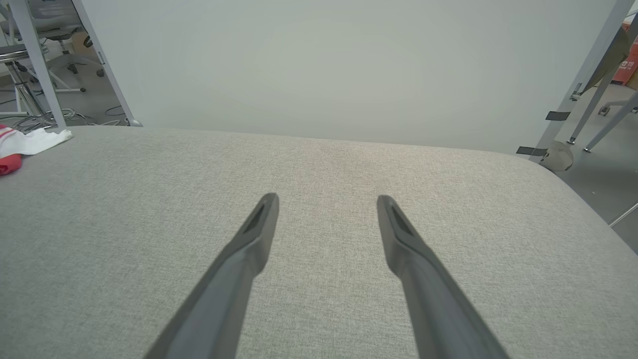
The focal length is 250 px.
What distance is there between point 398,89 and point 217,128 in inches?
21.36

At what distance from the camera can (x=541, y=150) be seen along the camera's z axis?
0.588 meters

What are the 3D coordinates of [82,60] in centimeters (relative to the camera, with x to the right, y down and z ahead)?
(-211.5, -107.1, 208.0)

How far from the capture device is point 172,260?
0.781 ft

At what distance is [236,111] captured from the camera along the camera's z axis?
27.95 inches

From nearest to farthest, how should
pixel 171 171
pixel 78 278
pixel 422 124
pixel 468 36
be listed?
pixel 78 278
pixel 171 171
pixel 468 36
pixel 422 124

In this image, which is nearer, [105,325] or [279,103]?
[105,325]

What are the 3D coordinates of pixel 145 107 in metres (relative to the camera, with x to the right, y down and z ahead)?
(-0.561, -0.231, 0.775)

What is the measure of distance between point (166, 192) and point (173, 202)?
25mm

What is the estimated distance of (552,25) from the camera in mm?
438

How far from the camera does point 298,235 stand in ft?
0.867

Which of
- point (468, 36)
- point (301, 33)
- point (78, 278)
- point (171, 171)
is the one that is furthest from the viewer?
point (301, 33)

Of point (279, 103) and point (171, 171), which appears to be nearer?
point (171, 171)

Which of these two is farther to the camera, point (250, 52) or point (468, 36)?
point (250, 52)

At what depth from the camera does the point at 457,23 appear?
1.548ft

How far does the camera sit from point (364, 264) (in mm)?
239

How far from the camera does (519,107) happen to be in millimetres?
540

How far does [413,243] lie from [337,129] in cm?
61.5

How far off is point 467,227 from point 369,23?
0.450 m

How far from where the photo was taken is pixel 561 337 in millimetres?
192

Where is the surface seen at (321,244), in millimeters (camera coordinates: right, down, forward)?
(3, 68, 257)

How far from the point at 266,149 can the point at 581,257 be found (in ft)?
1.430

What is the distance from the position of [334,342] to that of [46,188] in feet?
1.429
